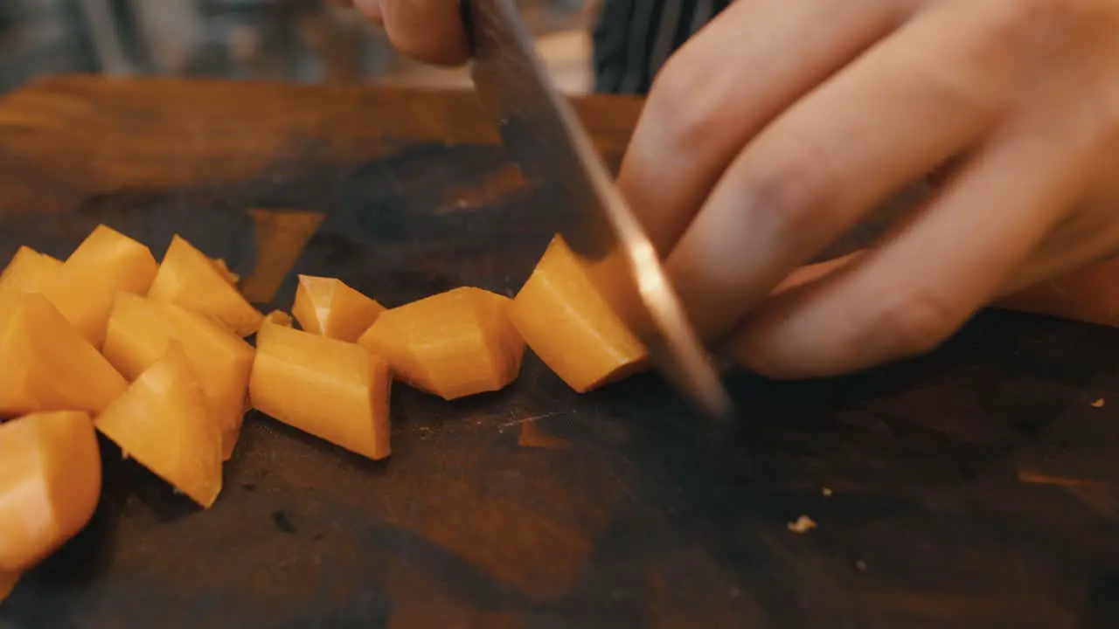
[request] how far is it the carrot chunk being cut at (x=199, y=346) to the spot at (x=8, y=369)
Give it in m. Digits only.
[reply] 0.029
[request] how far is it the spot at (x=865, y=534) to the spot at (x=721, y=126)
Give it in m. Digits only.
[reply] 0.065
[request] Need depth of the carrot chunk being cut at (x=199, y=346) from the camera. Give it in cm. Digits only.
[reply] 20.5
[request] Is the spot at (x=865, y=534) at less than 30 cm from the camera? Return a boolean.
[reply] True
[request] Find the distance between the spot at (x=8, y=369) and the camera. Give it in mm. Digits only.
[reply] 191
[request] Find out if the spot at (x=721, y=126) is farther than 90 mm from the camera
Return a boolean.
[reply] True
